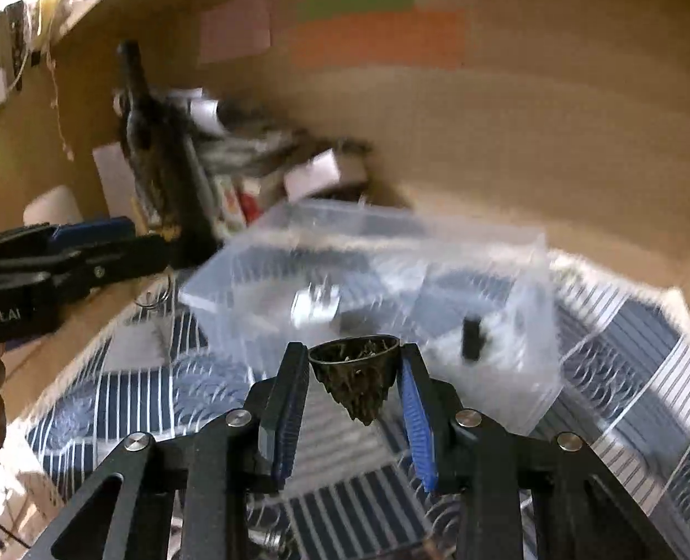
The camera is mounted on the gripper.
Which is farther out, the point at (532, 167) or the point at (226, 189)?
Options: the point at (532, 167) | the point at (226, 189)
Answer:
the point at (226, 189)
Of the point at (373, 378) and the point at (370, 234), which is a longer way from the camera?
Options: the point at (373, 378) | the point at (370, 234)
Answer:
the point at (370, 234)
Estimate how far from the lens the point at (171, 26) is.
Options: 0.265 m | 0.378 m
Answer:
0.378 m
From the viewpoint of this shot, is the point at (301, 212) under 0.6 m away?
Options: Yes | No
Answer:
Yes
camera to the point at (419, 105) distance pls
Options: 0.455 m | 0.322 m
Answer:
0.322 m
